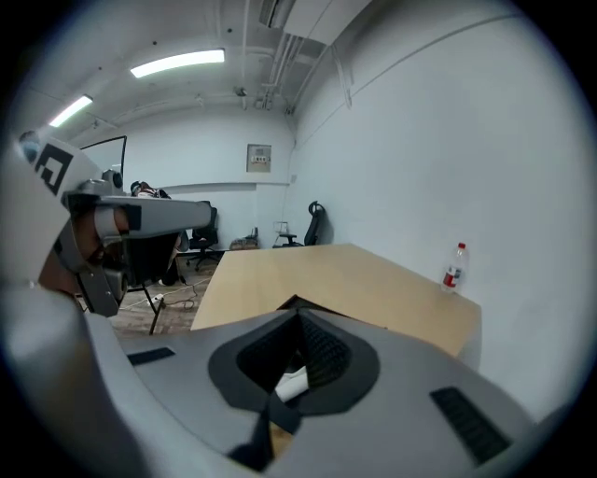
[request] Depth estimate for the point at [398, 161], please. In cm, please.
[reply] The point at [398, 161] sits about 70cm away.
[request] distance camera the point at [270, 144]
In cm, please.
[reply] The camera is 241cm from the point at [270, 144].
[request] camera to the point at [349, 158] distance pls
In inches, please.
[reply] 44in, roughly.
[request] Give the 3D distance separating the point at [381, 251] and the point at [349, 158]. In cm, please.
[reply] Straight line: 85cm.
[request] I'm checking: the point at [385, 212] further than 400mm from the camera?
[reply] yes
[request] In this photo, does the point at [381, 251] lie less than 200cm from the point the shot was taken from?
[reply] yes
